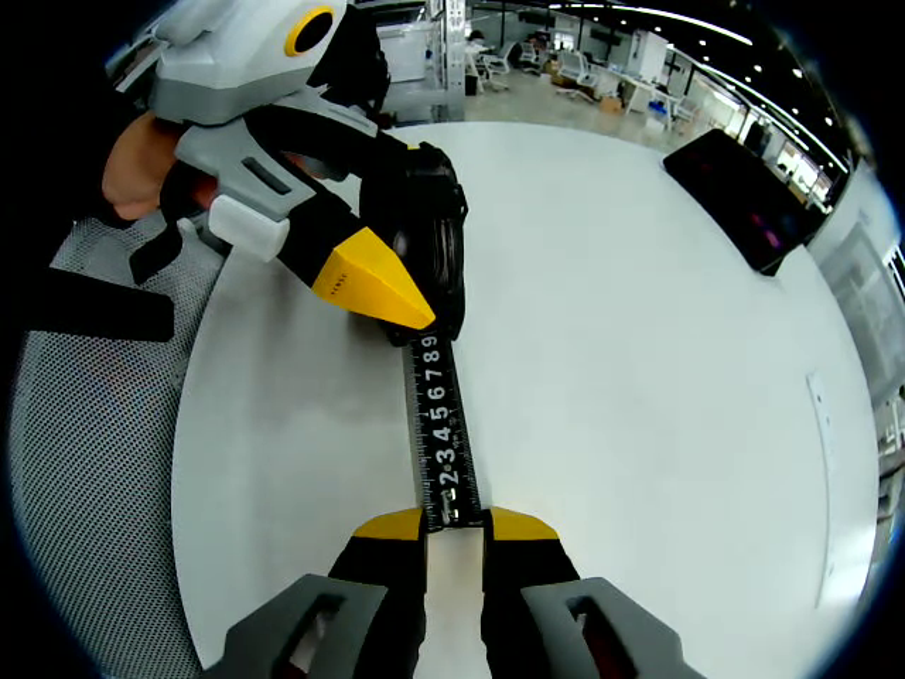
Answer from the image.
Edge to edge, how wide is the tape measure located at (450, 501)?
=> Close to 2cm.
How far is the tape measure located at (450, 501) from where the picture was taken?
=> Somewhere near 11cm.
